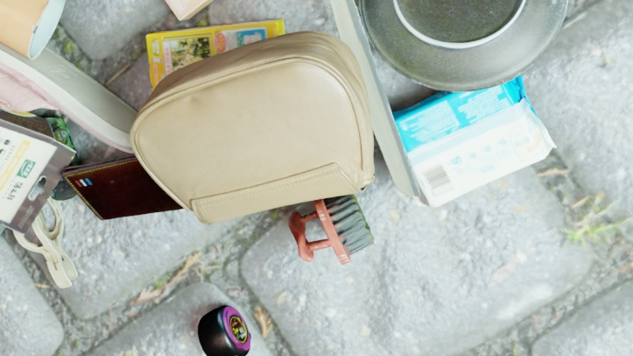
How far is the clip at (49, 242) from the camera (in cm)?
87.1
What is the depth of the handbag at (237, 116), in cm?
69.5
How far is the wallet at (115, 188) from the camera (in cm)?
82.6
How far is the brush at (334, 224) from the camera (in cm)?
73.2
